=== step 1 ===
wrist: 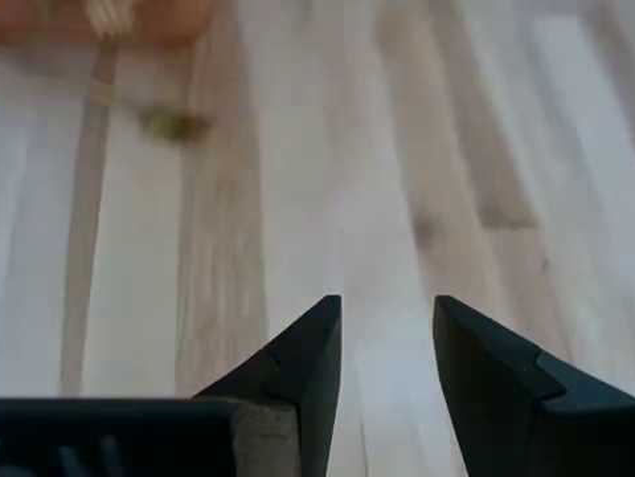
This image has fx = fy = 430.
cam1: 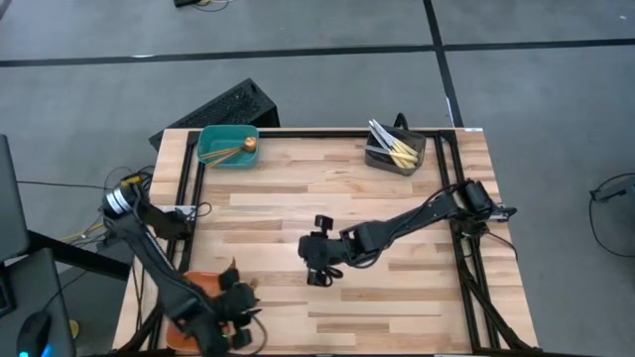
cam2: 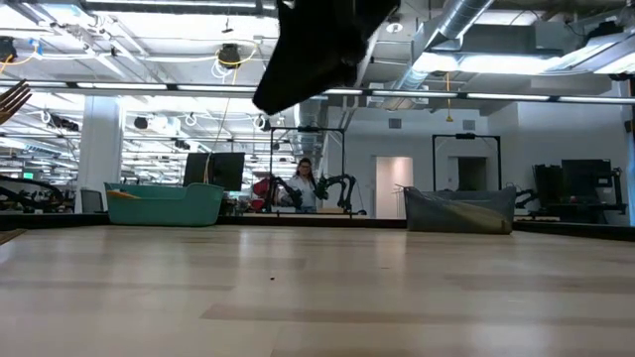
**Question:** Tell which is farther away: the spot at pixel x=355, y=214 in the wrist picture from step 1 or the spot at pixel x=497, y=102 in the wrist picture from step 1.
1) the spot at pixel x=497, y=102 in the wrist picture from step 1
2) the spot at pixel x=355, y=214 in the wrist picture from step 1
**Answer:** 1

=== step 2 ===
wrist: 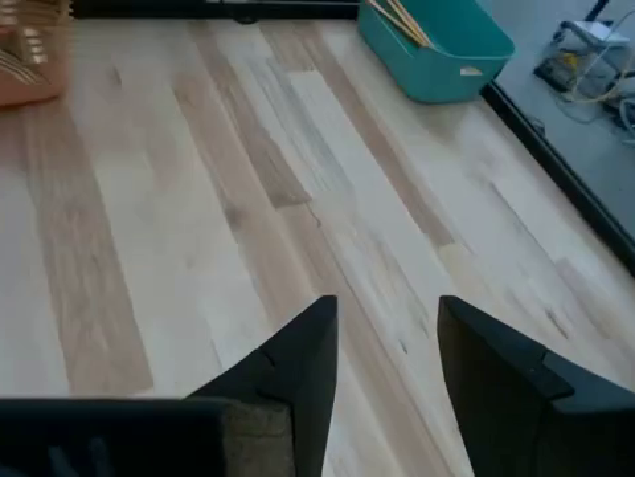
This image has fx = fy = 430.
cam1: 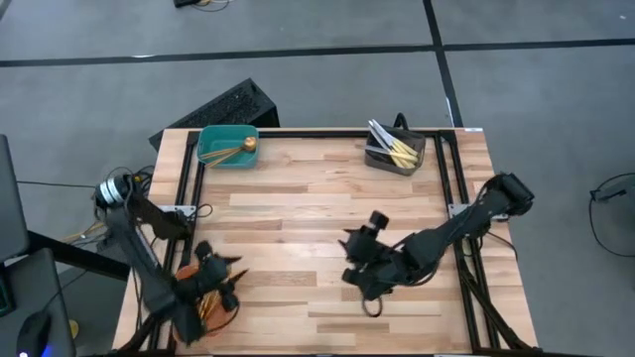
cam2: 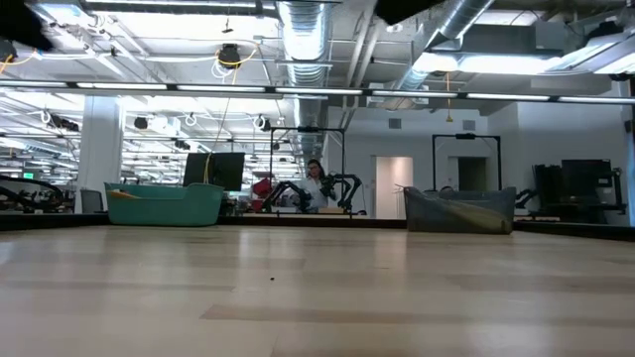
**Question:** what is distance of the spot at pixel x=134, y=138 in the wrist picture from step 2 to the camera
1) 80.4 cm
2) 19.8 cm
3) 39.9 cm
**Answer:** 3

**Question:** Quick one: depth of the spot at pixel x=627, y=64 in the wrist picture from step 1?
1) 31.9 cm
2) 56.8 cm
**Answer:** 1

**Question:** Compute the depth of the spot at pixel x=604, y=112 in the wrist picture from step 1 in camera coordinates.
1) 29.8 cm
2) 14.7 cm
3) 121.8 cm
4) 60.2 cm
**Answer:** 1

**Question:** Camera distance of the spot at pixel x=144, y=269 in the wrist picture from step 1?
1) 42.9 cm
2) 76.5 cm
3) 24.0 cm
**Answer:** 3

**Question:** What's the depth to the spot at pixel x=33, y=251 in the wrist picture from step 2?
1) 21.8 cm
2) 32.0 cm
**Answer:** 2

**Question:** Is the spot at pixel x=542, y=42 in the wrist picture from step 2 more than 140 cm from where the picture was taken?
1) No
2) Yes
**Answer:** 2

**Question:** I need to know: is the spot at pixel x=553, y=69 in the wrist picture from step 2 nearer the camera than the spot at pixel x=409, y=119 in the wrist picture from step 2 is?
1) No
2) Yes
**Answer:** 1

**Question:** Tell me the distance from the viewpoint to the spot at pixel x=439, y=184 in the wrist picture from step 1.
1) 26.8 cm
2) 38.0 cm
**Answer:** 1

